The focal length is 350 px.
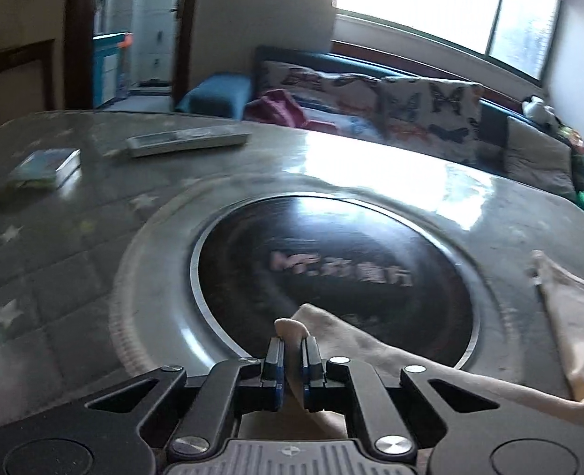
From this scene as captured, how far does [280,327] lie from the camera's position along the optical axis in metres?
0.16

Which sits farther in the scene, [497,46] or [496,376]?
[497,46]

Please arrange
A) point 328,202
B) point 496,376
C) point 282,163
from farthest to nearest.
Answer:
point 282,163 → point 328,202 → point 496,376

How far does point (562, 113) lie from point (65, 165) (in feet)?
10.87

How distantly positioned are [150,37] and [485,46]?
3.40m

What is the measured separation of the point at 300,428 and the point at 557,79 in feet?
11.38

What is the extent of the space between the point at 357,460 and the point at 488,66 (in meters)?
3.10

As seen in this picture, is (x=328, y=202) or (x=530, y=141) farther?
(x=530, y=141)

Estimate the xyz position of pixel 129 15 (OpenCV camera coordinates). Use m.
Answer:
(-1.777, -2.494, 2.955)

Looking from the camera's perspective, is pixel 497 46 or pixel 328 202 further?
pixel 497 46

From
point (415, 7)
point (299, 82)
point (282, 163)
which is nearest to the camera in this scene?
point (282, 163)

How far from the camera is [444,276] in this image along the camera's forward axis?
0.938 ft

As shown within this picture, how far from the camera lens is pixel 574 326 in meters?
0.24

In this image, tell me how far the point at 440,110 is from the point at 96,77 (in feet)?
8.55

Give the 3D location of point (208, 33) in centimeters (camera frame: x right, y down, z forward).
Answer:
(-45.9, -114.3, 165.4)

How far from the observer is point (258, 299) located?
0.751 feet

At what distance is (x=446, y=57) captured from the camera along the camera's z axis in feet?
7.40

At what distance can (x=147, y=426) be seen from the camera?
6.6 centimetres

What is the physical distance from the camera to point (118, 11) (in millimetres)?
2896

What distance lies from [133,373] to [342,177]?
0.32m

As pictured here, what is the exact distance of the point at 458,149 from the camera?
68.99 inches

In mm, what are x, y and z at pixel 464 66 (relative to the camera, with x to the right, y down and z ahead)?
(1355, -1381, 2281)

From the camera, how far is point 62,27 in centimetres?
149.5
